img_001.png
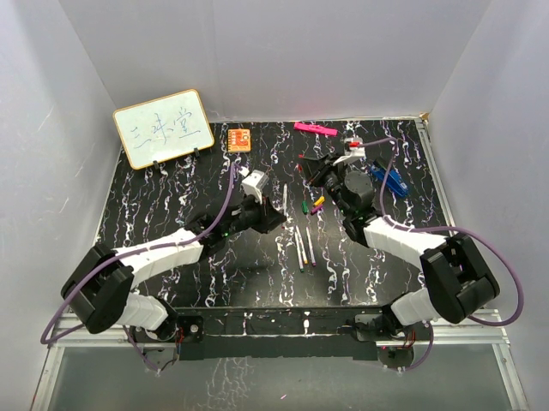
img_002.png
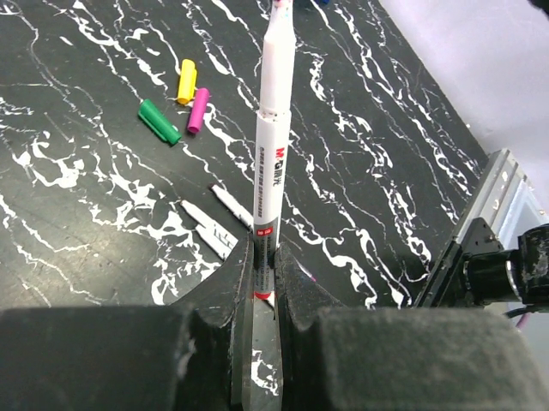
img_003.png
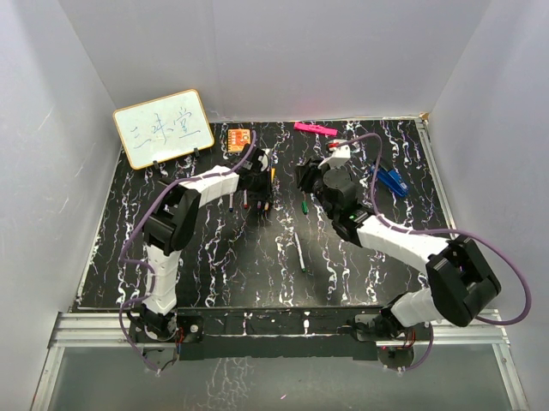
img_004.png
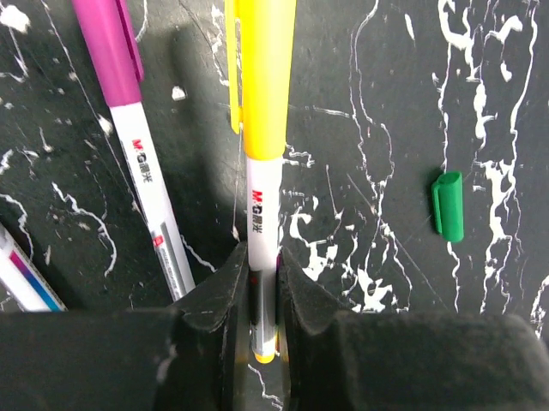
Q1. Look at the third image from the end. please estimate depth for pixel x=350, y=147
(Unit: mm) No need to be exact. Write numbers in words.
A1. Four hundred millimetres.

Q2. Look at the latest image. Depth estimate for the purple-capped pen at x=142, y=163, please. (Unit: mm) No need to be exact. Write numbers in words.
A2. One hundred eleven millimetres.

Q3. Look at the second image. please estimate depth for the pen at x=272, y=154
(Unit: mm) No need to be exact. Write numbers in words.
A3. One hundred two millimetres.

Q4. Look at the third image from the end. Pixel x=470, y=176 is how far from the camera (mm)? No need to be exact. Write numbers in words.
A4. Five hundred seventeen millimetres.

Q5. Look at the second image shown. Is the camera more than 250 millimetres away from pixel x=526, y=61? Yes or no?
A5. Yes.

